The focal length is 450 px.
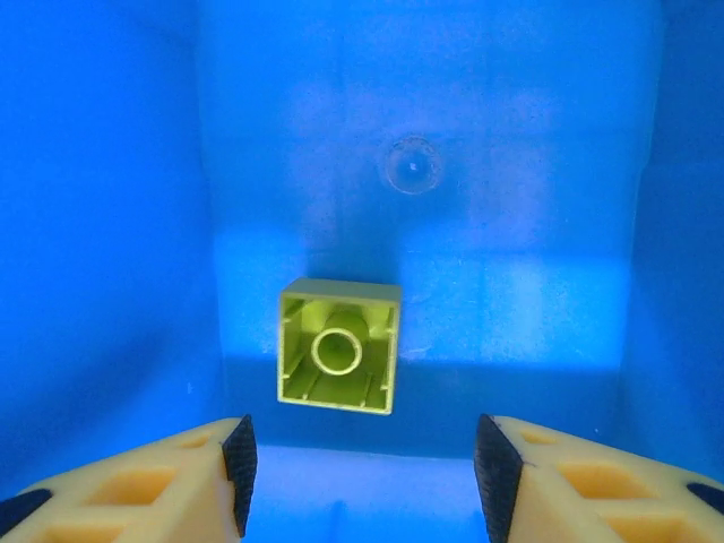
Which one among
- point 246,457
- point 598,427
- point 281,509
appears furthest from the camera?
point 281,509

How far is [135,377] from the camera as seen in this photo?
0.11m

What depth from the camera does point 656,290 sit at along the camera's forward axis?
112 mm

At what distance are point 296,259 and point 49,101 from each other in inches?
2.88

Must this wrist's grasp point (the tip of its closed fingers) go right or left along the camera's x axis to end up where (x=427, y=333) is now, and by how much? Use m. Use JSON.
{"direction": "right", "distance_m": 0.020}

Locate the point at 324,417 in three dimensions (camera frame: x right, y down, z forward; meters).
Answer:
(-0.011, 0.048, 0.148)

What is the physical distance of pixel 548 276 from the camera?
129mm

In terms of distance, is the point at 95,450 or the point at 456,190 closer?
the point at 95,450

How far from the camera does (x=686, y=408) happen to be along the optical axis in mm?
100

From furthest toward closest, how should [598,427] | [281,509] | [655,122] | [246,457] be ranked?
[281,509] > [598,427] > [655,122] > [246,457]

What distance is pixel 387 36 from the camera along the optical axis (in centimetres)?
12.2

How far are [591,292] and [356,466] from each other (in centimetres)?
9.5

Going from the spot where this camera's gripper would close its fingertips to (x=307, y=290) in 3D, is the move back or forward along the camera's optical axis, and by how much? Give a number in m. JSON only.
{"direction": "forward", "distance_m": 0.033}

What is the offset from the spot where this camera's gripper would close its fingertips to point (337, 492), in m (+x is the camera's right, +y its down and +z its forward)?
(-0.008, 0.042, 0.063)

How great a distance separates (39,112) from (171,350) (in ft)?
0.21

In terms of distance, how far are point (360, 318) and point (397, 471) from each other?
0.202 feet

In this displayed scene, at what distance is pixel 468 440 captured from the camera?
0.470 ft

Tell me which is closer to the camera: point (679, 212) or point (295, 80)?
point (679, 212)

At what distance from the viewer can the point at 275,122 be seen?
0.428ft

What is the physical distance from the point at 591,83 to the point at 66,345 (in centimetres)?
14.0

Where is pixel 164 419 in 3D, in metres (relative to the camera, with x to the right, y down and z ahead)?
(-0.052, 0.039, 0.119)

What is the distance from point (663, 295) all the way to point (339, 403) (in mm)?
87

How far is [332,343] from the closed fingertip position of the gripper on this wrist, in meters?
0.04

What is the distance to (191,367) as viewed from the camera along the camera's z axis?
0.13 m

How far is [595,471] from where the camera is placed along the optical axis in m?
0.07

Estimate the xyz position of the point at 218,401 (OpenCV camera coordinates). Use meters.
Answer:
(-0.046, 0.043, 0.147)

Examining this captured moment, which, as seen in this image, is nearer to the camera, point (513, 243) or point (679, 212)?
point (679, 212)
